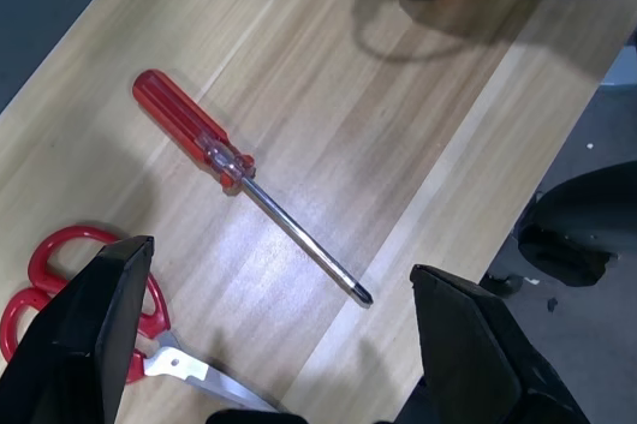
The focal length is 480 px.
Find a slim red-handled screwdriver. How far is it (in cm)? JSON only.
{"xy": [179, 115], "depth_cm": 26.8}
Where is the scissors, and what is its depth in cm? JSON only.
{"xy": [166, 360], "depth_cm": 25.2}
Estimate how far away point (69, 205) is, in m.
0.28
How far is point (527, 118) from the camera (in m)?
0.25
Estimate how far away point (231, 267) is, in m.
0.26
